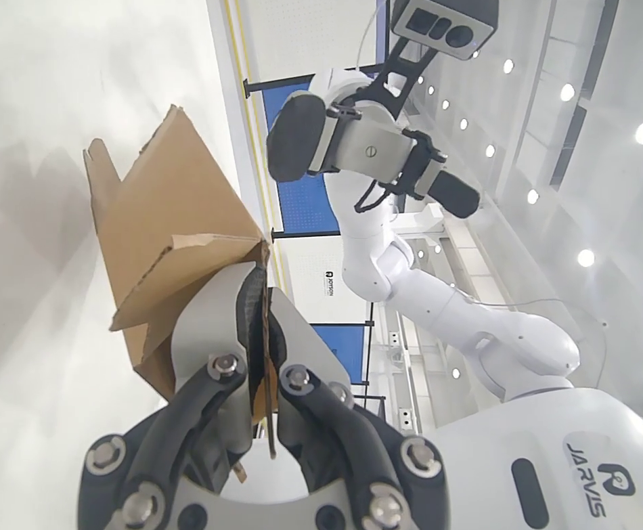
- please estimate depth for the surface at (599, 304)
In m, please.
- 4.10 m.
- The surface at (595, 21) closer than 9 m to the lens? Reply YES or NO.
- YES
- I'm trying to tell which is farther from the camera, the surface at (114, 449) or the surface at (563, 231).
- The surface at (563, 231), it's more distant.
